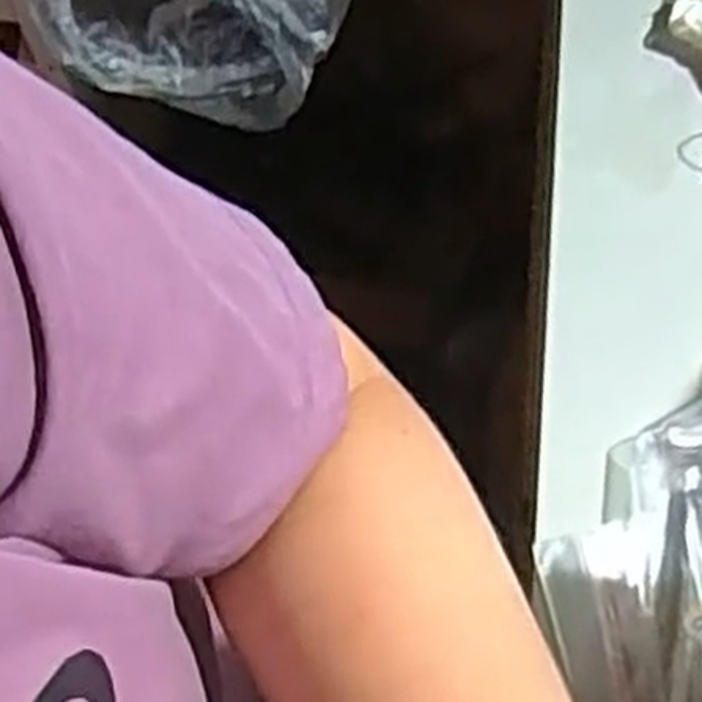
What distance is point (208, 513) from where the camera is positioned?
0.298m

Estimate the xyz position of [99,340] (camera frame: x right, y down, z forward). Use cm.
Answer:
(-5.3, -0.2, 25.3)

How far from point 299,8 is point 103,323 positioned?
35.3 centimetres

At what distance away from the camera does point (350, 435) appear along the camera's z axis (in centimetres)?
32.7

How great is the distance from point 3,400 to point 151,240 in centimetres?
6.3

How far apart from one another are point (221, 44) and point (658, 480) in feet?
1.053

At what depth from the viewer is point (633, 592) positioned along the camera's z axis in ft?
1.282

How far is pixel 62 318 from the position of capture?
0.240 meters

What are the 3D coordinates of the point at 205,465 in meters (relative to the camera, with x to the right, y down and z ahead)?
(-0.035, 0.027, 0.284)

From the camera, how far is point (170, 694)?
30.1 centimetres

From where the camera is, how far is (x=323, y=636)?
302 millimetres

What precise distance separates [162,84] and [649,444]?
0.323m

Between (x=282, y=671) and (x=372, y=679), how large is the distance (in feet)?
0.101

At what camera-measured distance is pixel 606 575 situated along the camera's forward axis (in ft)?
1.300

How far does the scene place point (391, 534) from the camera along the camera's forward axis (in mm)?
312

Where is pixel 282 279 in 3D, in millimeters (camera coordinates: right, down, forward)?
(-19, -20, 330)

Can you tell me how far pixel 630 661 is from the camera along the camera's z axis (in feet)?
1.270
